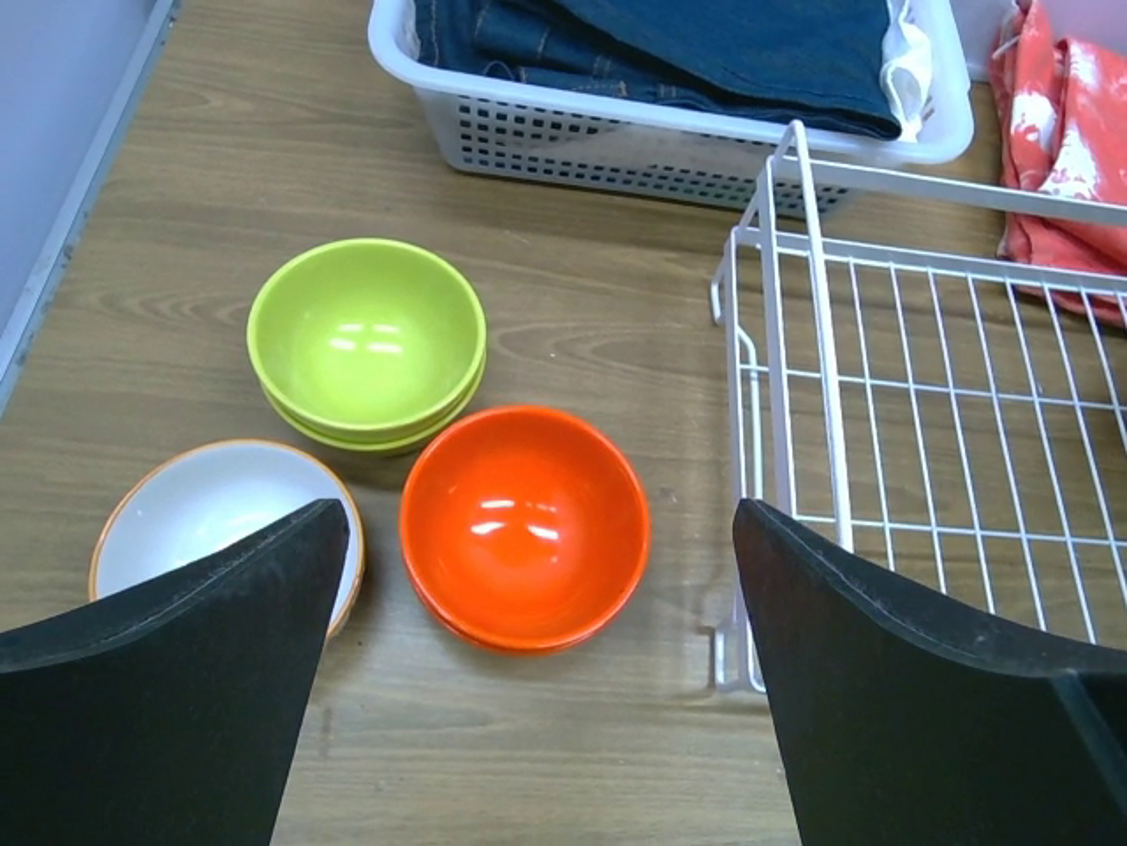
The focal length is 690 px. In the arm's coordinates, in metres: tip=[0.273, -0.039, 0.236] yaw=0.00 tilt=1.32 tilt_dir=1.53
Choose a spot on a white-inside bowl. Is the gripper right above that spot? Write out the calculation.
White-inside bowl: pixel (212, 520)
Spot straight below the gripper: (501, 633)
Gap right in the image ≈ -0.136 m
Gap up in the image ≈ 0.054 m
Image right, in the arm's axes = (cos(yaw), sin(yaw)) = (cos(0.00), sin(0.00)) = (1.000, 0.000)
Image up, in the arm's axes = (-sin(yaw), cos(yaw)) = (0.000, 1.000)
Move = gap right × image right + gap up × image up = -0.136 × (1.000, 0.000) + 0.054 × (0.000, 1.000) = (-0.136, 0.054) m
Goal = tip + move = (0.273, -0.039) + (-0.136, 0.054) = (0.137, 0.015) m
Distance to move = √((-0.136)² + 0.054²) = 0.146 m
Lined up (within 0.02 m)? 0.146 ≥ 0.02, so no
